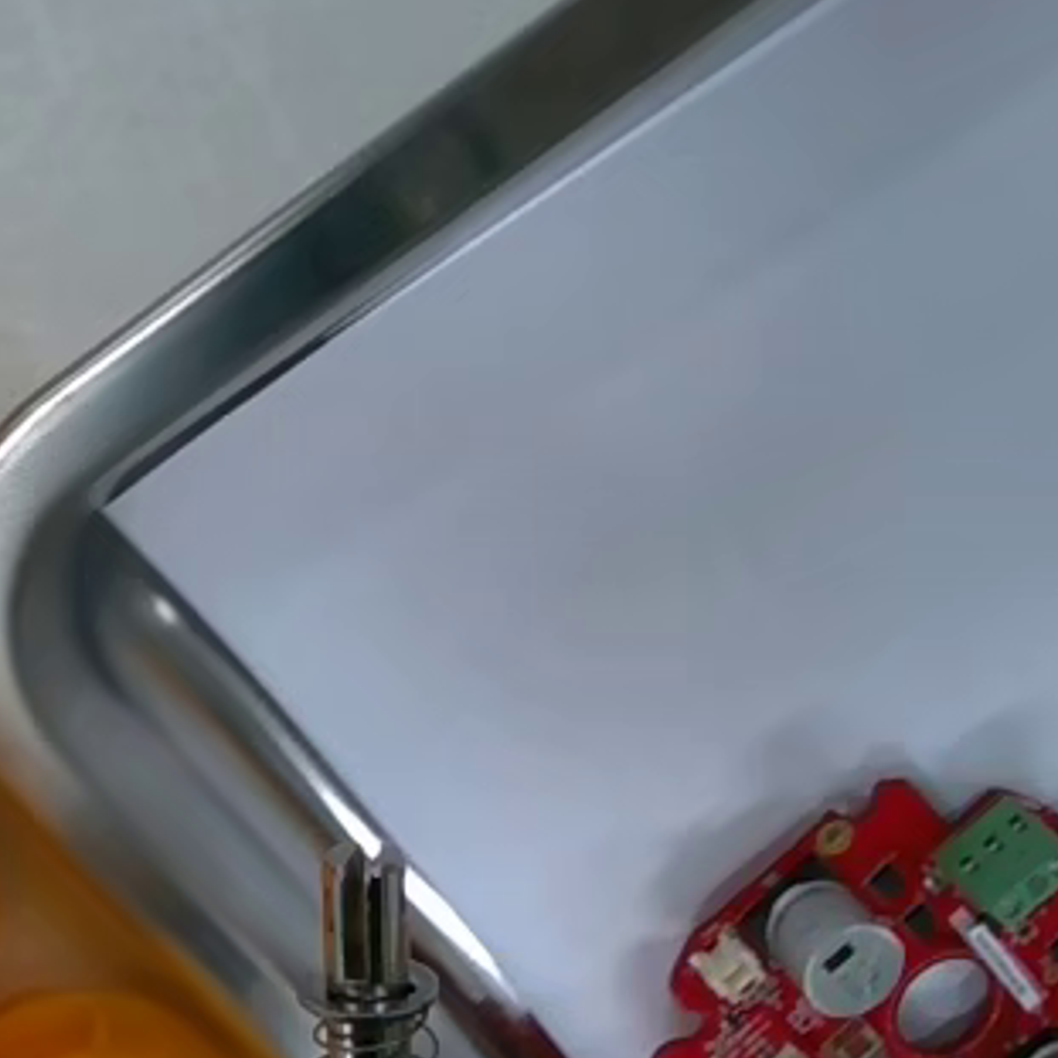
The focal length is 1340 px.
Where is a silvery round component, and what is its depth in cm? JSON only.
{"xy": [824, 947], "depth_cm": 19.8}
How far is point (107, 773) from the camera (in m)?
0.18
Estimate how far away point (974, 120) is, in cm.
17.8
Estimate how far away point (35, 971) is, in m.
0.22
